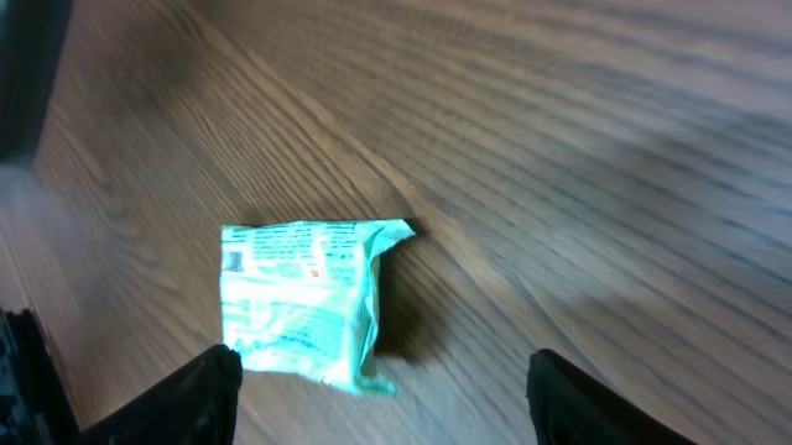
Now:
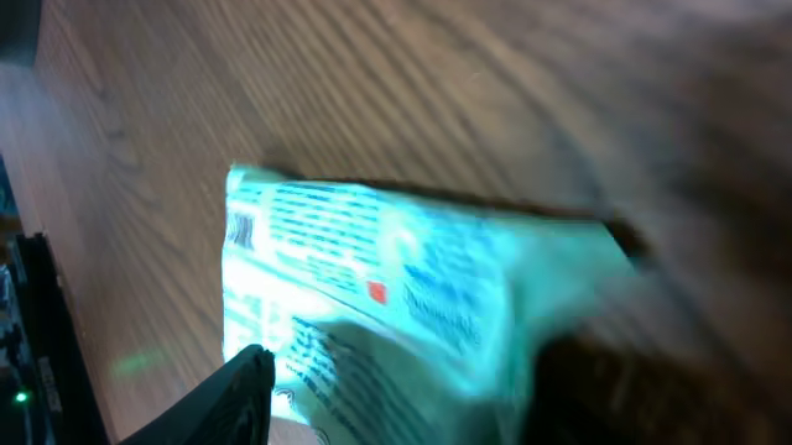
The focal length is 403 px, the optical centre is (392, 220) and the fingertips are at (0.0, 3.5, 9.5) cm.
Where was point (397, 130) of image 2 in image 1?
[321, 193]
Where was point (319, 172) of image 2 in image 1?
[278, 221]
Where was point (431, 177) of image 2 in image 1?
[339, 216]
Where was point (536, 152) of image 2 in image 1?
[384, 197]
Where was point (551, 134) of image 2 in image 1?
[390, 188]
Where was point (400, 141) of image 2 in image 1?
[322, 199]
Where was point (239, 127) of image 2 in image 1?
[224, 201]
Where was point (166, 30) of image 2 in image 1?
[165, 140]
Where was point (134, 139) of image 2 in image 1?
[137, 216]
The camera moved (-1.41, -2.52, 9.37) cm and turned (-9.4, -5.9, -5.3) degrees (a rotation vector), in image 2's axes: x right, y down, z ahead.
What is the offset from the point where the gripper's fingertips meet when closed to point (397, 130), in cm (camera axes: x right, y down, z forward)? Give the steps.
Match in image 1: (321, 193)
Lens distortion: small
Without the rotation = (321, 193) rotated by (9.4, 5.9, 5.3) degrees = (368, 121)
Disparity in x = 368 - 397 = -29 px
Pixels from centre = 368 - 392 = -24 px
Depth = (focal length · move right - pixels from centre · move ahead) / disparity = (403 · (-1.41) - (-24) · 9.37) / (-29) = (-568.23 - (-224.88)) / (-29) = -343.35 / (-29) = 11.8 cm
Right of the camera = (x - centre x) · depth / focal length = (397 - 392) · 11.8 / 403 = 0.1 cm
Down from the camera = (y - centre y) · depth / focal length = (130 - 220) · 11.8 / 403 = -2.6 cm
Offset = (right, down, depth) - fingertips = (0.1, -2.6, 11.8) - (0.0, 3.5, 9.5) = (0.1, -6.1, 2.3) cm
If I closed now, would that point be between the fingertips? no
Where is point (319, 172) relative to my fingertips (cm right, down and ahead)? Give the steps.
Match in image 1: (278, 221)
Lens distortion: small
Without the rotation = (278, 221) rotated by (9.4, 5.9, 5.3) degrees = (324, 146)
Disparity in y = 146 - 172 = -26 px
Pixels from centre = 146 - 220 = -74 px
Depth = (focal length · move down - pixels from centre · move ahead) / disparity = (403 · (-2.52) - (-74) · 9.37) / (-26) = (-1015.56 - (-693.38)) / (-26) = -322.18 / (-26) = 12.4 cm
Right of the camera = (x - centre x) · depth / focal length = (319 - 392) · 12.4 / 403 = -2.2 cm
Down from the camera = (y - centre y) · depth / focal length = (172 - 220) · 12.4 / 403 = -1.5 cm
Offset = (right, down, depth) - fingertips = (-2.2, -1.5, 12.4) - (0.0, 3.5, 9.5) = (-2.2, -5.0, 2.9) cm
If I closed now, would that point be between the fingertips? no
